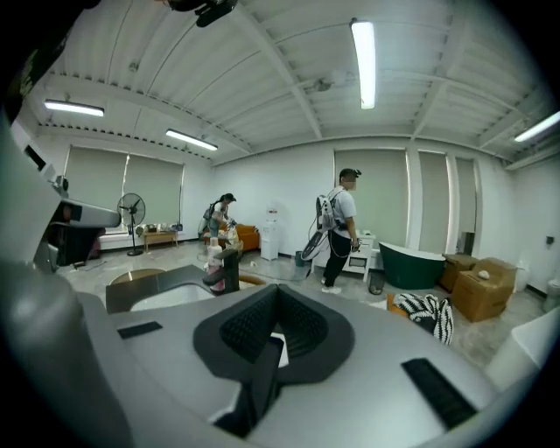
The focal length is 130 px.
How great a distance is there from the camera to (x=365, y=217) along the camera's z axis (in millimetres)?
2380

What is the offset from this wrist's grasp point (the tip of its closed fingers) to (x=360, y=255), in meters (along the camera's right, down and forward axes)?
(1.292, 0.492, 1.823)

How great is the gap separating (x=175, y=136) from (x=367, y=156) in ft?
12.254

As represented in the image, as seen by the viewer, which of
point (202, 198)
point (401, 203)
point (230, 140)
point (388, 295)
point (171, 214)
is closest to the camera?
point (388, 295)

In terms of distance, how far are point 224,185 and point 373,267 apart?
4.522 meters

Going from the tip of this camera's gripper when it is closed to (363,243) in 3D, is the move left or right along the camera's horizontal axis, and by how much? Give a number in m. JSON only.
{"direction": "right", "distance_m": 1.315}

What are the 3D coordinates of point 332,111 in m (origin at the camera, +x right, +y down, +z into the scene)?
(0.848, -1.860, 1.772)

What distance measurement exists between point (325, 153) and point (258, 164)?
1758 millimetres

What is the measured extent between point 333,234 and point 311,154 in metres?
2.051

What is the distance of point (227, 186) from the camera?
3.906m

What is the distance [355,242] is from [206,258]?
2744 millimetres

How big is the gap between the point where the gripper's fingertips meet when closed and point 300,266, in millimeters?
2646

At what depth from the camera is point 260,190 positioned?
337.4cm

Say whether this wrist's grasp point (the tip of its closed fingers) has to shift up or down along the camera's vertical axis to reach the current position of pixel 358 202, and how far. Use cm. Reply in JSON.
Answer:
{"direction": "up", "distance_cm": 43.6}

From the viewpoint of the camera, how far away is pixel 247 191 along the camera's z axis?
11.702ft

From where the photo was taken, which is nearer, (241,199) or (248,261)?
(248,261)

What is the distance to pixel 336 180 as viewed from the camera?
8.461 ft

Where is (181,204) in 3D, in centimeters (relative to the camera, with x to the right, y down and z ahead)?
(-306.4, -52.8, 346.4)

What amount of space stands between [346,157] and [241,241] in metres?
2.857

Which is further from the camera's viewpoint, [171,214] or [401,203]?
[171,214]

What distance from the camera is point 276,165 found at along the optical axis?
3135 mm

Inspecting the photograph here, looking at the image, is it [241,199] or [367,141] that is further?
[241,199]

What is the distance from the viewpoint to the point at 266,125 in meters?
2.329

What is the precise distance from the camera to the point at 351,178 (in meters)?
1.503

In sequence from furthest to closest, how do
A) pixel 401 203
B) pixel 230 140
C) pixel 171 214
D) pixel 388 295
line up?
pixel 171 214 → pixel 230 140 → pixel 401 203 → pixel 388 295

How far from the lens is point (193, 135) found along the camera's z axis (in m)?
2.429

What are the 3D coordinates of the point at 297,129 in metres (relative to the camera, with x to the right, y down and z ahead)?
(0.339, -1.927, 2.445)
